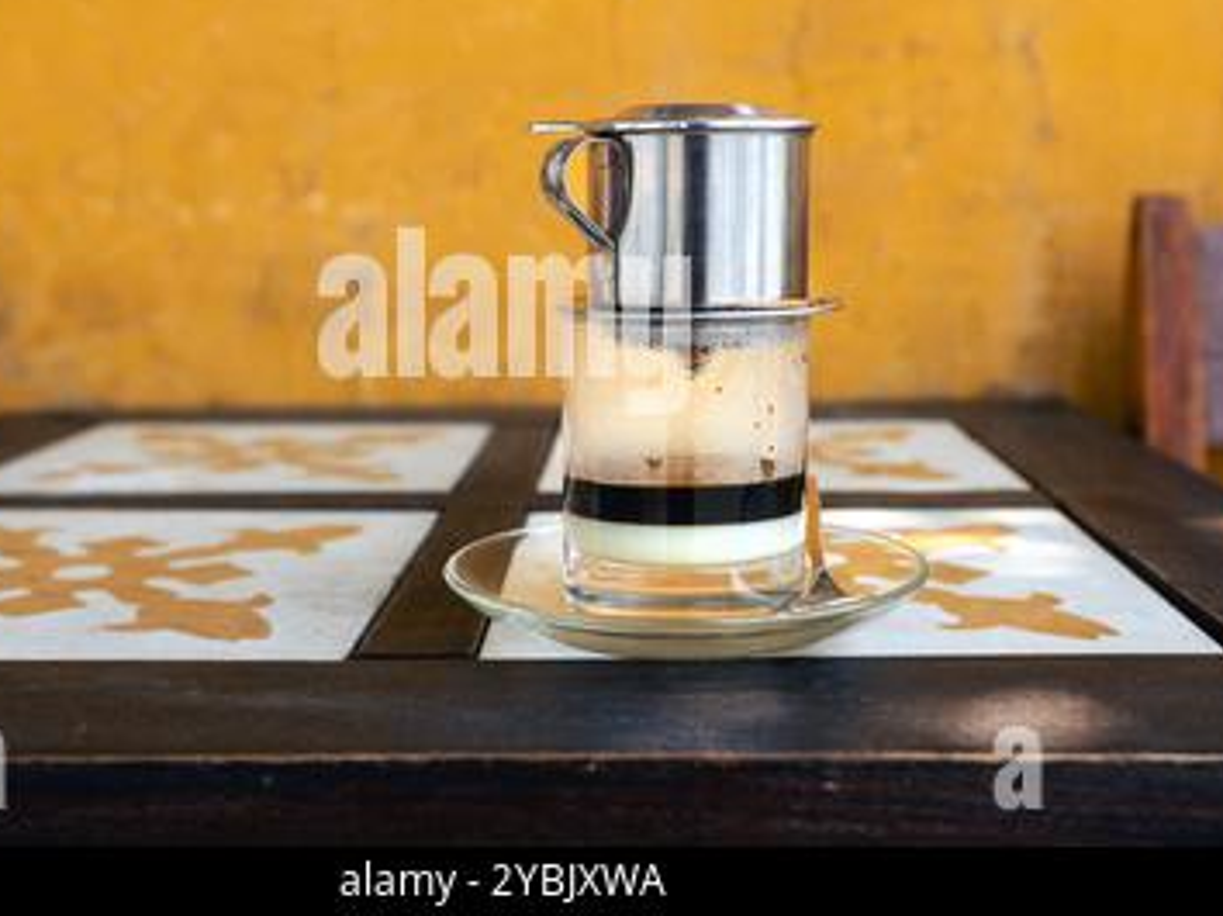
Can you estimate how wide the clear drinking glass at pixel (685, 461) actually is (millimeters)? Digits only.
69
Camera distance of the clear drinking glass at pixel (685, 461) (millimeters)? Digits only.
682
